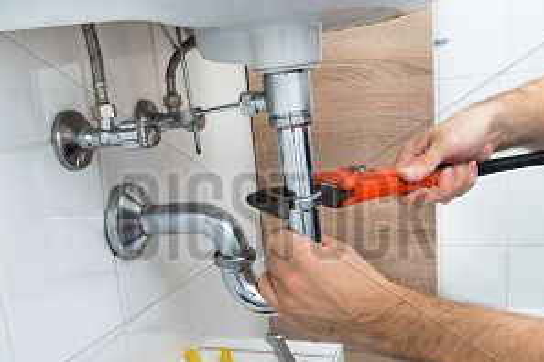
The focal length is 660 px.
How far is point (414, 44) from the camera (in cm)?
110.4
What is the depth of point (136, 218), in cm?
77.7
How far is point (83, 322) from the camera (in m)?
0.712
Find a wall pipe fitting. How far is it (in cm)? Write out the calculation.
Pixel: (185, 220)
Edges: (108, 200), (273, 309)
Size in the image = √((273 − 108)² + (309 − 200)²) = 198 px
Physical size ≈ 23.1 cm
Depth = focal length × physical size / size in the image = 660 × 23.1 / 198 = 77.0 cm
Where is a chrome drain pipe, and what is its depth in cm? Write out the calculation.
Pixel: (295, 147)
Edges: (284, 72), (310, 238)
Size in the image = √((310 − 284)² + (238 − 72)²) = 168 px
Physical size ≈ 16.8 cm
Depth = focal length × physical size / size in the image = 660 × 16.8 / 168 = 66.0 cm
